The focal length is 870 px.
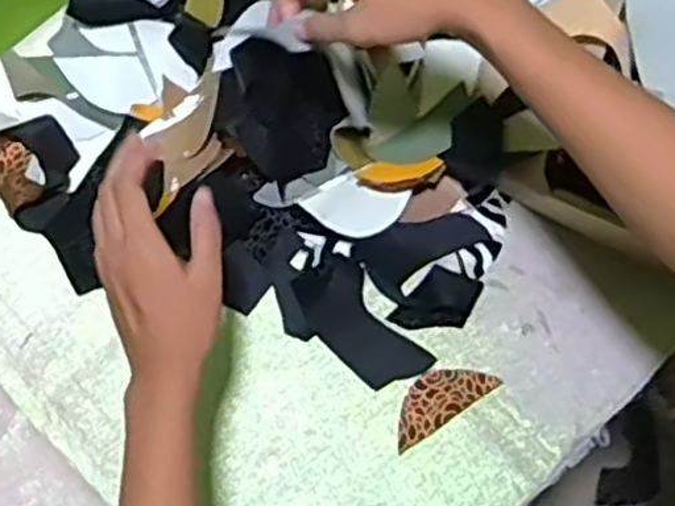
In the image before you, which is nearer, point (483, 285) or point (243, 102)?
point (243, 102)

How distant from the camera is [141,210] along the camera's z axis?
1.673 ft

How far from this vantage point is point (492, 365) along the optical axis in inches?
29.09

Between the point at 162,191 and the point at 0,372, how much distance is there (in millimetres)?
202

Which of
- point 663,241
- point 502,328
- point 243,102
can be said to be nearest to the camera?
point 663,241

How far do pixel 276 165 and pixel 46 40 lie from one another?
27.0cm

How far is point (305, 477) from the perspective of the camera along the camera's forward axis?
0.709m

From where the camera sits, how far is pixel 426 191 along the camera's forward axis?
760 millimetres

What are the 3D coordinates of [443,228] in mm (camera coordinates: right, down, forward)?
(91, -22, 759)

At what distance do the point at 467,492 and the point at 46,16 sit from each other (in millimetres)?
566

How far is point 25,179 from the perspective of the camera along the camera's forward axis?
74.9 centimetres

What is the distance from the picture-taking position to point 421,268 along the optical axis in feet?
2.492

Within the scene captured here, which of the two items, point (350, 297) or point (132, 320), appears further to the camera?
point (350, 297)

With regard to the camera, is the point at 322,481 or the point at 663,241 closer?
the point at 663,241

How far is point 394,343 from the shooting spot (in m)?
0.735

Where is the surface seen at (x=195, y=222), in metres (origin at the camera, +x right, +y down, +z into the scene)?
(-0.087, -0.019, 0.529)

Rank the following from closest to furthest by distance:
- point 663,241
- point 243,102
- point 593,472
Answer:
point 663,241, point 243,102, point 593,472

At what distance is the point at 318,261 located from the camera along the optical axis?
0.747m

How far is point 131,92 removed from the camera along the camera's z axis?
0.788 meters

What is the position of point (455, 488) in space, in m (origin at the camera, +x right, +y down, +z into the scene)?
(0.093, 0.187, 0.711)

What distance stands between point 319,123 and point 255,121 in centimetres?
5.2

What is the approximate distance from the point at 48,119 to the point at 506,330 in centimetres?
44.2

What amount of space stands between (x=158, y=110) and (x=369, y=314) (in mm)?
259
